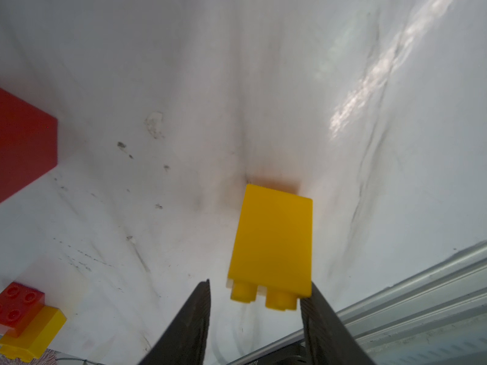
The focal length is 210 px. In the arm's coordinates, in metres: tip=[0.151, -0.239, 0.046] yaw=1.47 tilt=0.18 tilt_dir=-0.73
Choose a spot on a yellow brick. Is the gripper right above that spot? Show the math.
Yellow brick: pixel (26, 346)
Going straight down, the gripper lands at: (263, 226)
Error right in the image ≈ -0.251 m
Error up in the image ≈ -0.170 m
Image right, in the arm's axes = (cos(yaw), sin(yaw)) = (cos(1.47), sin(1.47)) = (0.101, 0.995)
Image up, in the arm's axes = (-sin(yaw), cos(yaw)) = (-0.995, 0.101)
Move = error right * image right + error up * image up = -0.251 * (0.101, 0.995) + (-0.170) * (-0.995, 0.101) = (0.144, -0.267) m
Target = tip + move = (0.151, -0.239) + (0.144, -0.267) = (0.295, -0.506) m
Length of the move = sqrt(0.144^2 + (-0.267)^2) = 0.303 m
Lined up (within 0.02 m)? 0.303 >= 0.02, so no
